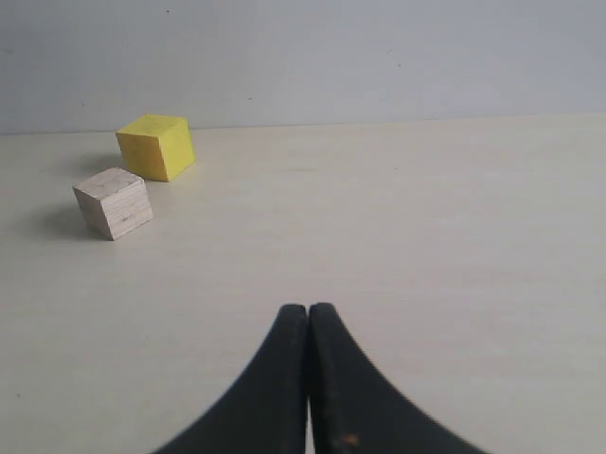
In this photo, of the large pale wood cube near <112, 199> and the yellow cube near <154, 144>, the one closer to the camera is the large pale wood cube.
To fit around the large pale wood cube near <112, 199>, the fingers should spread 7.0 cm.
